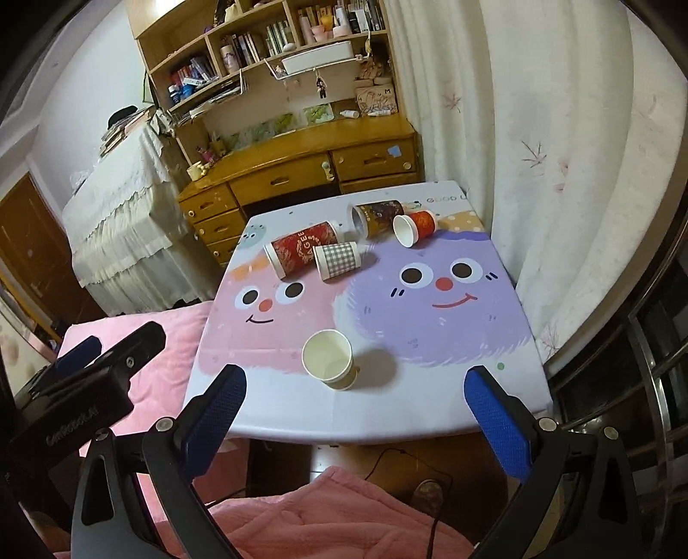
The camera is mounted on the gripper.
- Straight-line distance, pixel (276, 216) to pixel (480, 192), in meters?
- Roughly 0.662 meters.
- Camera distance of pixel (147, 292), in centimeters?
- That's 170.5 centimeters.
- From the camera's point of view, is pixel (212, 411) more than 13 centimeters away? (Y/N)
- N
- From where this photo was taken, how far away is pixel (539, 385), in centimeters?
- 34.8 centimeters or so.
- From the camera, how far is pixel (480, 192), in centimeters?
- The camera is 60.0 centimeters from pixel (480, 192).
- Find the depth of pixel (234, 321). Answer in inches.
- About 23.2 inches.
